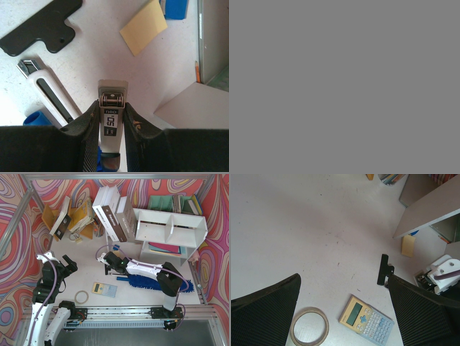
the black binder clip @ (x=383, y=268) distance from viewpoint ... 447 millimeters.
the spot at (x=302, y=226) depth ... 380 millimeters.
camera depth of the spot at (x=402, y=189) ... 542 millimeters.
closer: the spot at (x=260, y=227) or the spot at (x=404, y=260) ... The spot at (x=260, y=227).
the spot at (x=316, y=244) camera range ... 388 millimeters.
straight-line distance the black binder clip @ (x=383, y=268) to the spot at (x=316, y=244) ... 219 millimeters.
